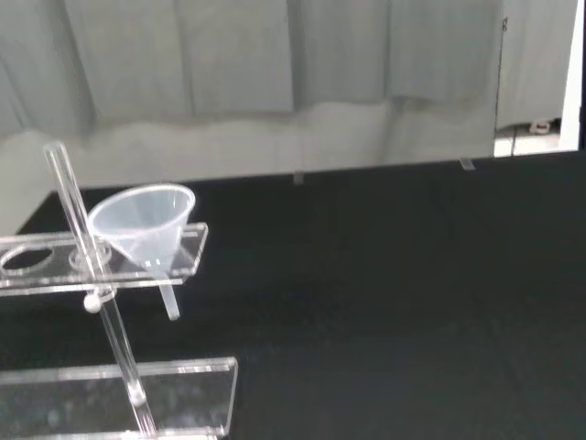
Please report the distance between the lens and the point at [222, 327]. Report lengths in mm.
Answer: Estimated at 677 millimeters.
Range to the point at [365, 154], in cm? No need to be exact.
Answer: 133 centimeters from the camera.
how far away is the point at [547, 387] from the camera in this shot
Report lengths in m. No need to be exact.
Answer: Somewhere near 0.56 meters.
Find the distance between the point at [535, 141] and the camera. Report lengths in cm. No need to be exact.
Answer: The camera is 280 centimeters from the point at [535, 141].
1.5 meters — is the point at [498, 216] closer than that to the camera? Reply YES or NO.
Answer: YES
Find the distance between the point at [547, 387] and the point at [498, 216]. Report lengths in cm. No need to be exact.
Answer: I get 33 centimeters.
